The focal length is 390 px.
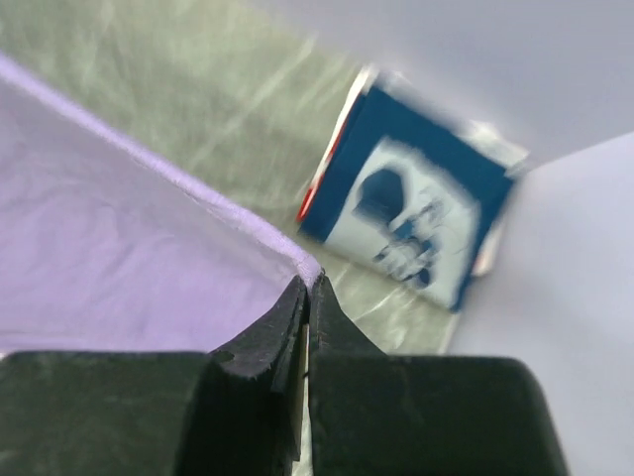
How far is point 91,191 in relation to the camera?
15.36 inches

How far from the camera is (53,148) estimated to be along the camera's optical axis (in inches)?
15.01

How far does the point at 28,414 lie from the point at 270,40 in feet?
1.765

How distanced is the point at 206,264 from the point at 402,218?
22.5 cm

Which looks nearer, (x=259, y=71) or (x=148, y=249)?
(x=148, y=249)

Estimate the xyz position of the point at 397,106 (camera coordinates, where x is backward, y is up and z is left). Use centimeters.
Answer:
(-47.4, 15.8, -8.9)

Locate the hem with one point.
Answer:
[230, 212]

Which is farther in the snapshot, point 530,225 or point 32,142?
point 530,225

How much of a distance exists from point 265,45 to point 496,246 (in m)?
0.415

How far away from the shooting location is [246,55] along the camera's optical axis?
0.487 metres

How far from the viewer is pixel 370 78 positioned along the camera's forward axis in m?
0.497

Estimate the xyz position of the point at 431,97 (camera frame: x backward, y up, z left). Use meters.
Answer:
(-0.519, 0.185, -0.142)

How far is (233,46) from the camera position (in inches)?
19.08

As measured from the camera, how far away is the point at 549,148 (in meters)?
0.510

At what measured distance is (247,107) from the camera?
0.481 m

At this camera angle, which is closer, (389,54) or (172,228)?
(172,228)

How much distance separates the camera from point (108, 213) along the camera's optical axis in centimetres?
39.3

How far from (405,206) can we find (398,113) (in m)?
0.116
